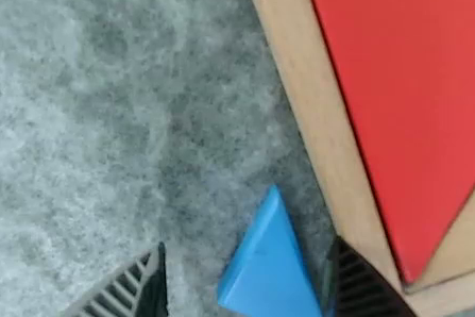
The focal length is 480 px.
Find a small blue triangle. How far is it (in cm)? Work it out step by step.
Position in the image: (266, 285)
Edges: (217, 296), (303, 263)
Size in the image = sqrt((303 - 217)^2 + (296 - 263)^2) = 92 px
True size ≈ 2.6 cm
Depth = focal length * true size / size in the image = 480 * 2.6 / 92 = 13.6 cm
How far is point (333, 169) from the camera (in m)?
0.120
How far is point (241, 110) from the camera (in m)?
0.119
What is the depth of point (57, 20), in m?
0.109
